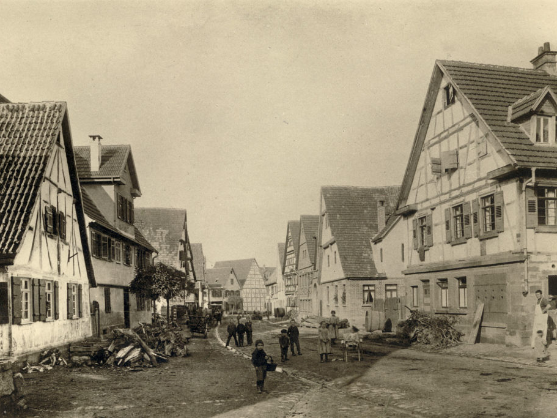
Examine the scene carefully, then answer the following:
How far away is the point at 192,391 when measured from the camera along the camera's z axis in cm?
1209

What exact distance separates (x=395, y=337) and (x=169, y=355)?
1041 centimetres

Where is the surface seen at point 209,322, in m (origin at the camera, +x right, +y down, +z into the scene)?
(-4.77, 7.81, 38.64)

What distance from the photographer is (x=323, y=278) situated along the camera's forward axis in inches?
1670

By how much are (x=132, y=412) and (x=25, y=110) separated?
34.0ft

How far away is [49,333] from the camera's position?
55.9ft

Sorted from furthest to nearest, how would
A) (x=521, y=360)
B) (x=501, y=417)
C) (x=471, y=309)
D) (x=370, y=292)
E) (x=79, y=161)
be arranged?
(x=370, y=292) → (x=79, y=161) → (x=471, y=309) → (x=521, y=360) → (x=501, y=417)

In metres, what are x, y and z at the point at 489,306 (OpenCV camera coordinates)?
(7.23, 3.33, 19.35)

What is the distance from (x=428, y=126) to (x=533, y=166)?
6.81 m

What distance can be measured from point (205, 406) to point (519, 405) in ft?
17.9

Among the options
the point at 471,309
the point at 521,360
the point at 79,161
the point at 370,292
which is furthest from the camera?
the point at 370,292

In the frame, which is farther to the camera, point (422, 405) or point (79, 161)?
point (79, 161)

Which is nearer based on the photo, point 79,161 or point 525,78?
point 525,78

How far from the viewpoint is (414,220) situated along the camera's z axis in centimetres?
2544

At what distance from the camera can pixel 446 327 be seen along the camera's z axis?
2080 centimetres

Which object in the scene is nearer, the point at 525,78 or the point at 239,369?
the point at 239,369

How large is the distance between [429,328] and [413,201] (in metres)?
6.55

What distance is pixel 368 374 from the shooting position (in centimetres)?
1414

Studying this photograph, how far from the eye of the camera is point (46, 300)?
1677 cm

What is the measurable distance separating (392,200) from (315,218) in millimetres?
12350

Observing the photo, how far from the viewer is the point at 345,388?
12.2m

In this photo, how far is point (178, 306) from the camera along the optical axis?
45796 millimetres

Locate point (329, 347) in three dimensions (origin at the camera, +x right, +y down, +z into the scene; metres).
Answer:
(1.58, 4.25, 17.30)
